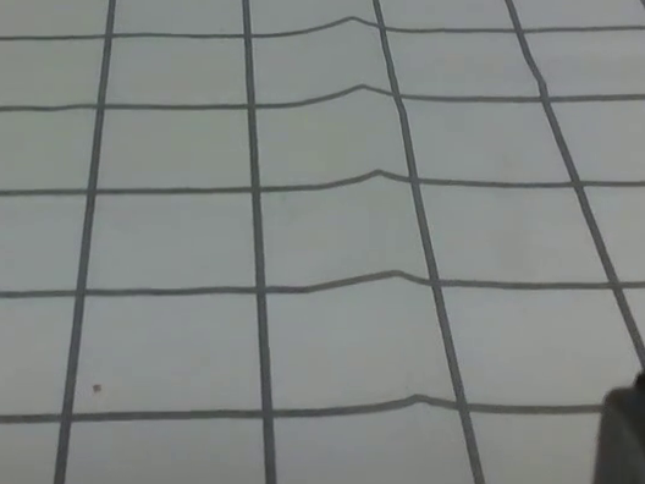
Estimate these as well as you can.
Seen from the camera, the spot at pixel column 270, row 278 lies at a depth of 30.0 centimeters.
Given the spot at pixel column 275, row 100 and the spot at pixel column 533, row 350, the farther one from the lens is the spot at pixel column 275, row 100.
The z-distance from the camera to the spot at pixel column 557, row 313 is 29.6 centimeters.
